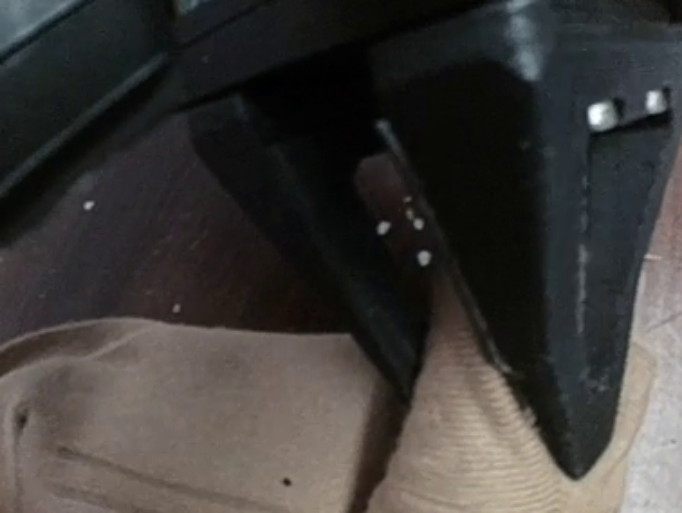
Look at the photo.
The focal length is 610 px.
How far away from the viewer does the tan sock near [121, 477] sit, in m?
approximately 0.115 m
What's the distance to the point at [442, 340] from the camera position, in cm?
approximately 9.5 cm
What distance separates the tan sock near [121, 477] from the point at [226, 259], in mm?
approximately 59 mm
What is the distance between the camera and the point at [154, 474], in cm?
approximately 11.5 cm
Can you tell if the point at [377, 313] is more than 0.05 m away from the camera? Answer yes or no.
yes
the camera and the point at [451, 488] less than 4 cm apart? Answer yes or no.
no
